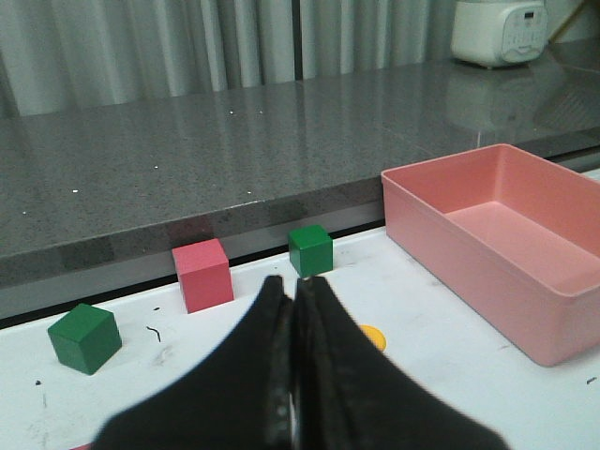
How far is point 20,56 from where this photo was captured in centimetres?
98.8

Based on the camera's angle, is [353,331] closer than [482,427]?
No

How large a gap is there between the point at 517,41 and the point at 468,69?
5.25 inches

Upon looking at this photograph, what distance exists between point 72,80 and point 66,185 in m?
0.488

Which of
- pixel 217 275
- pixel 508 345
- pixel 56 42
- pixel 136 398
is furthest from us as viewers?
pixel 56 42

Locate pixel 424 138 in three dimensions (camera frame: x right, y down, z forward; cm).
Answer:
(21.8, -11.6, 81.3)

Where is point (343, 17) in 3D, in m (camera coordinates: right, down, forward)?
(0.113, -0.492, 1.218)

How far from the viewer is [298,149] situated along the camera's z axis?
2.601ft

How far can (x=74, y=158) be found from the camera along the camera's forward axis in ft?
2.613

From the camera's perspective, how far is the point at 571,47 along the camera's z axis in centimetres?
147.0

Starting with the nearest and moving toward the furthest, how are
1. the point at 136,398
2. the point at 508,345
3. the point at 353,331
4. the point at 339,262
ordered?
the point at 353,331 → the point at 136,398 → the point at 508,345 → the point at 339,262

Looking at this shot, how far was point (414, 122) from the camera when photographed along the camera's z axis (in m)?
0.892

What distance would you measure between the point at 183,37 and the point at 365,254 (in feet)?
2.477

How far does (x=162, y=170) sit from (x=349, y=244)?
1.043 ft

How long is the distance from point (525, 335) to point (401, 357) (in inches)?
5.03

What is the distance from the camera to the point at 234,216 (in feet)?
2.038

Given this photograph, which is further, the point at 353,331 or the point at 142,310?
the point at 142,310

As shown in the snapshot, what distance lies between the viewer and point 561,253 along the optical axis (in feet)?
2.111

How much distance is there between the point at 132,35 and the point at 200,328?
0.807 m

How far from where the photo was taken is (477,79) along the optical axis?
3.804 ft

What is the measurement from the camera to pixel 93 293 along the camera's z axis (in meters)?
0.597

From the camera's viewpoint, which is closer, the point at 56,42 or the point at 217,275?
the point at 217,275

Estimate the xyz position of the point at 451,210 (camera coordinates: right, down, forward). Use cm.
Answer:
(24.6, 1.0, 75.3)
